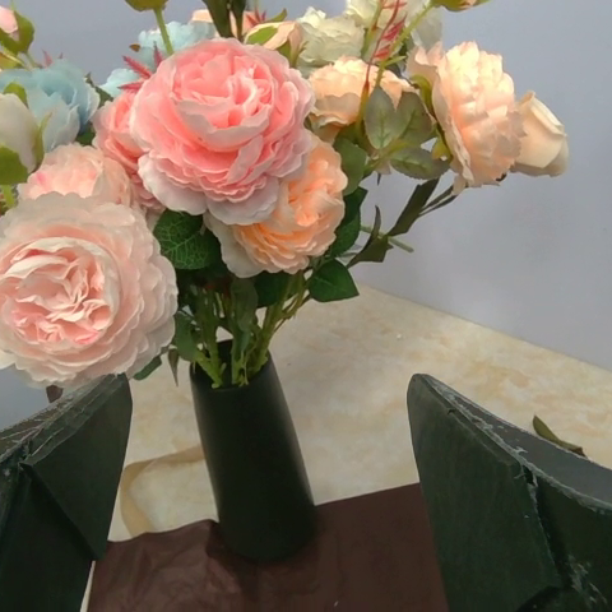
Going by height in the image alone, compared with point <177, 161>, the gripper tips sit lower.
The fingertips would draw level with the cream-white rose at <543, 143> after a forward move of 17.0 cm.
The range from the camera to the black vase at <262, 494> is 49.4 cm.
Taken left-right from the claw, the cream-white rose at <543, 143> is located 14.2 cm to the right.
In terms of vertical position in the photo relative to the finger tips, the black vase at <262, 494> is further down.
